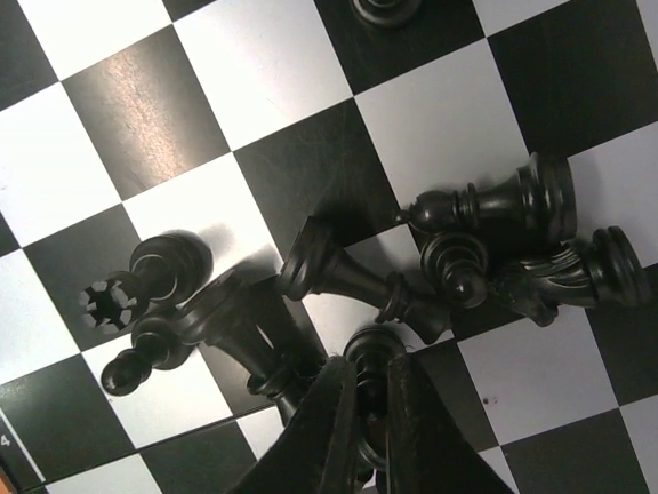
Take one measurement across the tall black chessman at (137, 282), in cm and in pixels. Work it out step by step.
Physical span ≈ 3.0 cm
Opposite edges: (84, 307), (209, 250)
Apparent span = √((209 - 84)² + (307 - 250)²) = 137 px
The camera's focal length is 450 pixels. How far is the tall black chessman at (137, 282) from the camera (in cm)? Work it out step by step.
Depth = focal length × physical span / apparent span = 450 × 3.0 / 137 = 9.9 cm
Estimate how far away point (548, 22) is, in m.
0.096
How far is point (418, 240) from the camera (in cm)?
10.7
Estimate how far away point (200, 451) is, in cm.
12.4
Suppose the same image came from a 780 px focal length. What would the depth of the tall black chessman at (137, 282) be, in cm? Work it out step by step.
Depth = focal length × physical span / apparent span = 780 × 3.0 / 137 = 17.1 cm
